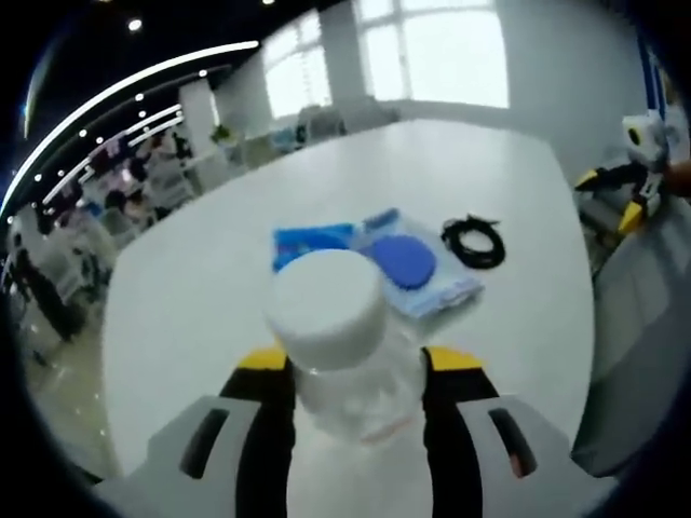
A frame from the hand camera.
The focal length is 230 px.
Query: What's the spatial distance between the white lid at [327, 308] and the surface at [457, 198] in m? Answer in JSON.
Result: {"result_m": 0.476}
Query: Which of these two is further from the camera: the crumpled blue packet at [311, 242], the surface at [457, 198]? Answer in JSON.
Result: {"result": "surface at [457, 198]"}
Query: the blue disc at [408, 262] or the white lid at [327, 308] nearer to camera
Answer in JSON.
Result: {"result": "white lid"}
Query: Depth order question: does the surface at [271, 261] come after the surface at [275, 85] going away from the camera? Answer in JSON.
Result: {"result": false}
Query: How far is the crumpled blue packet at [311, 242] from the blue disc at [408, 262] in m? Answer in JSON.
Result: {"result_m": 0.139}
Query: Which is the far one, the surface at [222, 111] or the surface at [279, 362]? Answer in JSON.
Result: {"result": "surface at [222, 111]"}
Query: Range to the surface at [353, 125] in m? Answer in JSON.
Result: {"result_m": 1.384}
